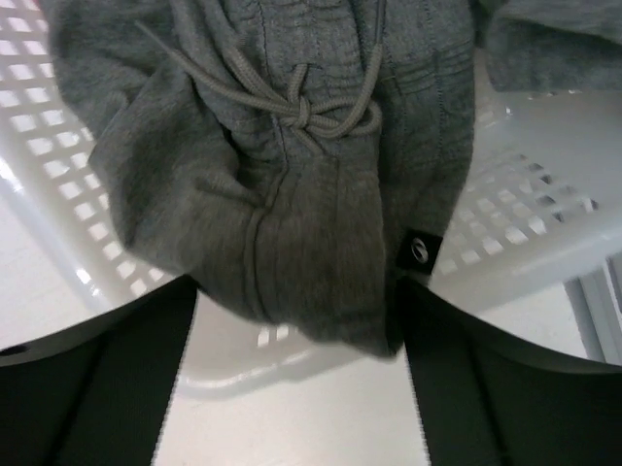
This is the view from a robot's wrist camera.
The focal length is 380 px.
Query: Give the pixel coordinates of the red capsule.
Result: The camera can't see the red capsule from here.
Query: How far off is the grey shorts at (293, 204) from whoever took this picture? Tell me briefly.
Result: 153 mm, roughly.
